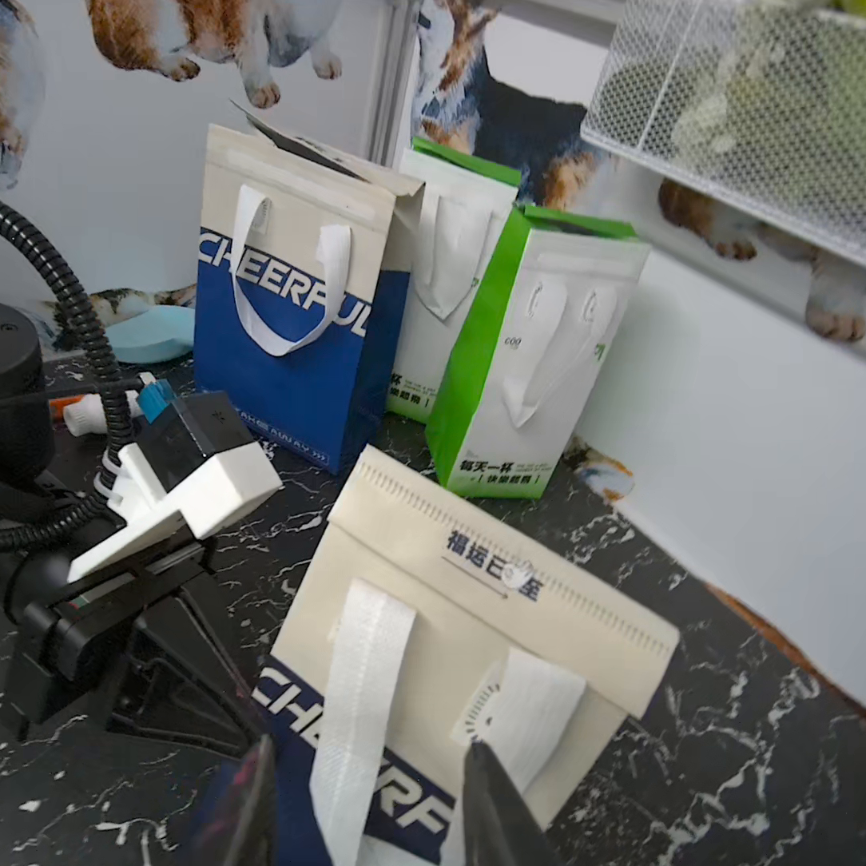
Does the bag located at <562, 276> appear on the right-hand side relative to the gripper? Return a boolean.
True
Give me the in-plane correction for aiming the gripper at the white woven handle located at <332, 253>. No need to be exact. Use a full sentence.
The lateral and vertical move bringing the gripper in line with the white woven handle located at <332, 253> is 4 cm to the left and 4 cm up.
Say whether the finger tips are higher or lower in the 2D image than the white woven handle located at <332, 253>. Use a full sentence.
In the 2D image, the finger tips appear lower than the white woven handle located at <332, 253>.
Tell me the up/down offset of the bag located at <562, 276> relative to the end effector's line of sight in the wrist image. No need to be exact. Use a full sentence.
In the wrist view, the vertical jog that puts the tool tip in line with the bag located at <562, 276> is 2 cm up.
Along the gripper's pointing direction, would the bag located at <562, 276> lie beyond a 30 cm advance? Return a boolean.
True
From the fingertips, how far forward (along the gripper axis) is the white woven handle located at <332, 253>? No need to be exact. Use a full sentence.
The forward distance from the fingertips along the gripper's axis to the white woven handle located at <332, 253> is 41 cm.
